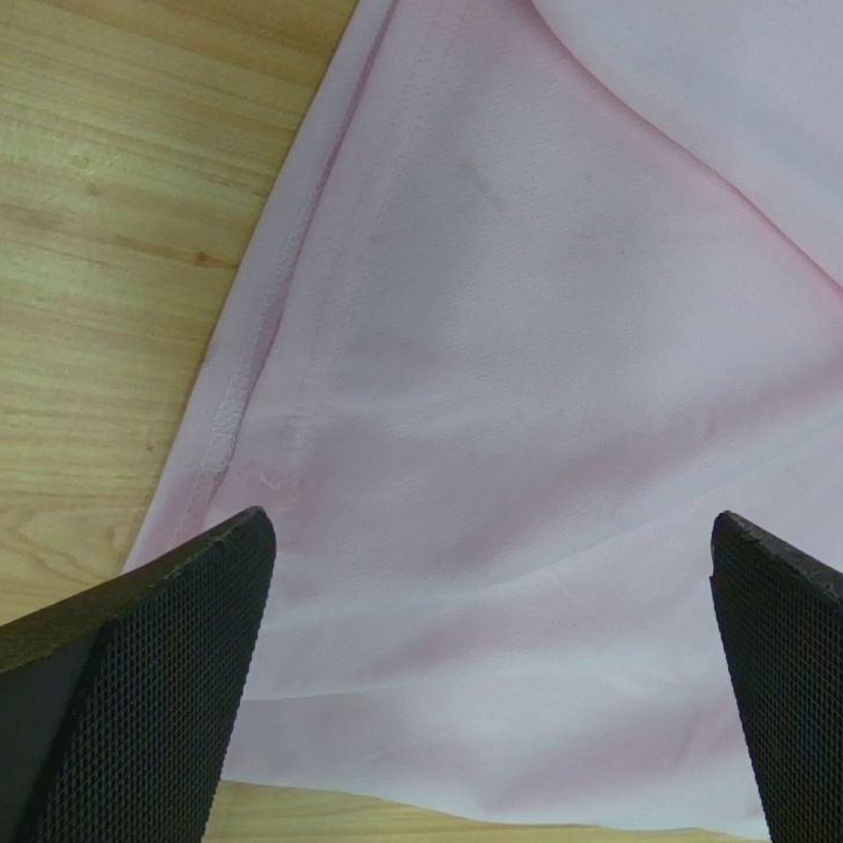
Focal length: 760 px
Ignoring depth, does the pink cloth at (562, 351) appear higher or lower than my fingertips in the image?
Higher
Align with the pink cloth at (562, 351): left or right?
Right
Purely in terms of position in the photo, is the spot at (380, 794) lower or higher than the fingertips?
Lower
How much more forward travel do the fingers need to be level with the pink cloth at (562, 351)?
Roughly 3.6in
